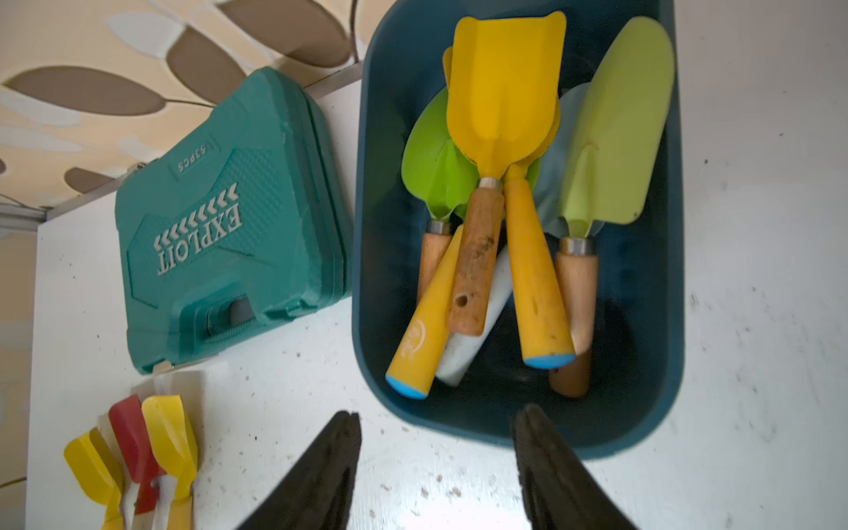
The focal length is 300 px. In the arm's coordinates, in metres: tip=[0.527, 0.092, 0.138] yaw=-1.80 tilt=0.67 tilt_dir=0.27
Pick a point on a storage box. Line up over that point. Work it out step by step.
Storage box: pixel (643, 297)
Spot straight below the gripper: (493, 356)
Error right in the picture ≈ 0.082 m
Error up in the picture ≈ 0.040 m
Picture right, in the arm's axes = (cos(yaw), sin(yaw)) = (cos(-1.80), sin(-1.80)) = (-0.227, -0.974)
Picture up, in the arm's axes = (-sin(yaw), cos(yaw)) = (0.974, -0.227)
Move = error right · picture right + error up · picture up = 0.082 · (-0.227, -0.974) + 0.040 · (0.974, -0.227) = (0.020, -0.089) m
Goal = tip + move = (0.527, 0.092) + (0.020, -0.089) = (0.547, 0.003) m
Length of the move = √(0.020² + (-0.089)²) = 0.091 m
Lined up before the move (within 0.02 m)? 0.091 ≥ 0.02, so no
